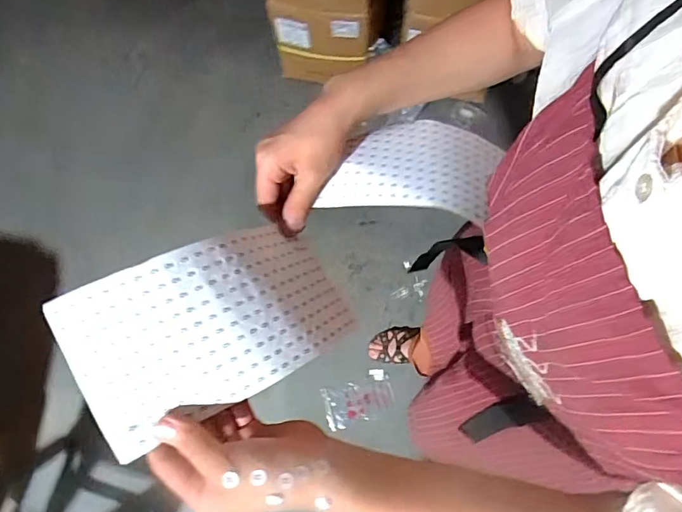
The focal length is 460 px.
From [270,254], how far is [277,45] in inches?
49.36

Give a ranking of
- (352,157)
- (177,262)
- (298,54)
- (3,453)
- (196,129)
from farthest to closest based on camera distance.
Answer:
1. (196,129)
2. (298,54)
3. (3,453)
4. (352,157)
5. (177,262)

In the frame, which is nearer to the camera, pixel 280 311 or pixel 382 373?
pixel 280 311

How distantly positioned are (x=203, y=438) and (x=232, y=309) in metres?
0.094

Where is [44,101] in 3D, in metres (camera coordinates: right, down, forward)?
(-1.061, -0.551, 1.671)

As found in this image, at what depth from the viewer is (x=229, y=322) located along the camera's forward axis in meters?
0.357

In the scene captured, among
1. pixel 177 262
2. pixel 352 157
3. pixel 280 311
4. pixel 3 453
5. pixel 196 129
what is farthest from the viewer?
pixel 196 129

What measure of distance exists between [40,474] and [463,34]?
135.4 centimetres

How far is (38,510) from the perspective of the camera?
1085mm

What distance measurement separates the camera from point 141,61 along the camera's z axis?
1598 millimetres

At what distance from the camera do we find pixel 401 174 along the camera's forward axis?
0.436m

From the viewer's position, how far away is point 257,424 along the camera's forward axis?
0.369 meters

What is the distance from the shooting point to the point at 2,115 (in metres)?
1.652

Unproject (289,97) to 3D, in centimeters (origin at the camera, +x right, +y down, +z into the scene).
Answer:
(-18.4, -56.6, 166.0)

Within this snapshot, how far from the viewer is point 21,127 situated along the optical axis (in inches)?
65.47

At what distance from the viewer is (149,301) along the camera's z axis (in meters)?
0.337

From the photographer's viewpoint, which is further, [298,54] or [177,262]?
[298,54]

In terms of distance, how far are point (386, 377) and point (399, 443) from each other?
0.185 m

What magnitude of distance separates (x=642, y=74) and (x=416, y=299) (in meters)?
1.167

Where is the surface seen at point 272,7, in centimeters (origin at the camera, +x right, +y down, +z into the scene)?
(-19.1, -69.3, 130.3)

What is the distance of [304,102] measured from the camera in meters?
1.684

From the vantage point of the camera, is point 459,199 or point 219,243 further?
point 459,199

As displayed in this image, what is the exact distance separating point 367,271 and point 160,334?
1.097 metres
